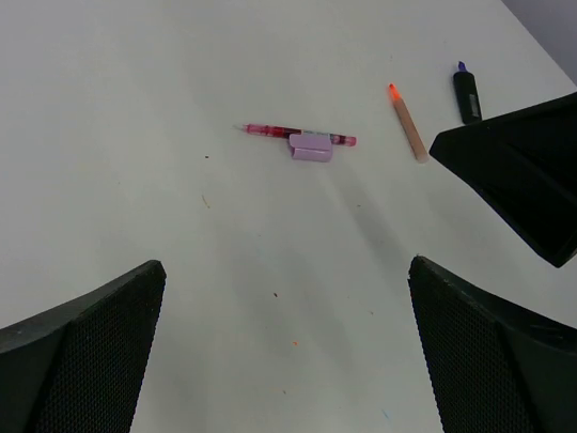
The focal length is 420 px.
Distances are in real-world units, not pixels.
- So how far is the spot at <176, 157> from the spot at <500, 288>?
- 32 centimeters
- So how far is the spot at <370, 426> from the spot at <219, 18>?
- 43 centimeters
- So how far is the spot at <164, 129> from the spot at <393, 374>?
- 28 centimeters
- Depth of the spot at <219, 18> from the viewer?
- 46 centimeters
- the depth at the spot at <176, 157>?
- 37 centimeters
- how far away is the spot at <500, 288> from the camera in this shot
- 40 centimeters
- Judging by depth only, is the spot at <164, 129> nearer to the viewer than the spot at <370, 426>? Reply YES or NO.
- NO
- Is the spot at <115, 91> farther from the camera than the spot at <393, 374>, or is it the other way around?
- The spot at <115, 91>
